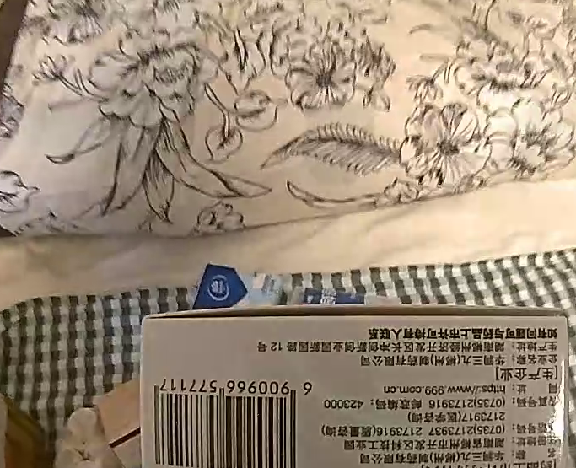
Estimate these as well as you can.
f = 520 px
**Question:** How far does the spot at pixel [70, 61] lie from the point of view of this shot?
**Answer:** ~41.4 cm.

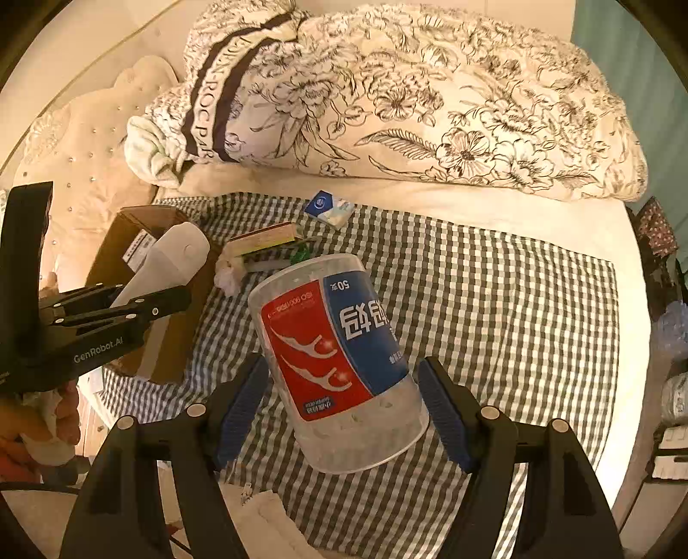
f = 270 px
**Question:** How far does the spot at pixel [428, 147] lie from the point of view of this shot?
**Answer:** ~37.2 cm.

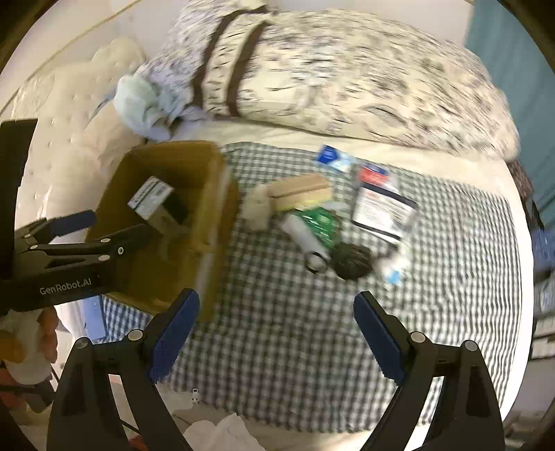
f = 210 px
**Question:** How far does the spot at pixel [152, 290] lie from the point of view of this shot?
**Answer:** ~35.2 cm.

